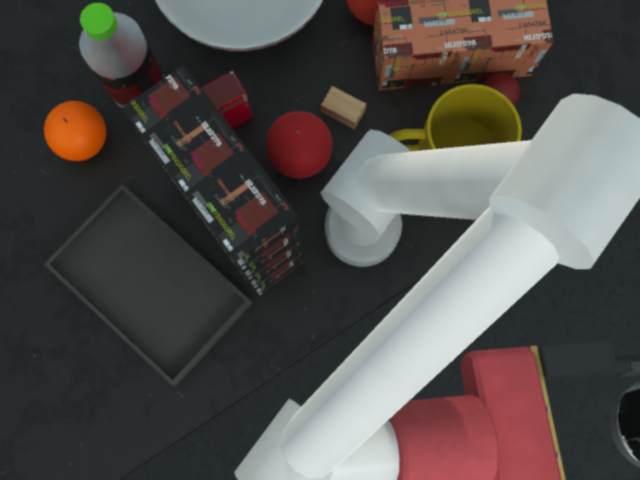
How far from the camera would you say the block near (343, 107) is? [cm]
83.8 cm
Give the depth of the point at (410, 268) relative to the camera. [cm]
82.7 cm
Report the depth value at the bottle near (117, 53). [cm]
73.8 cm
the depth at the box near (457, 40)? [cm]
78.2 cm
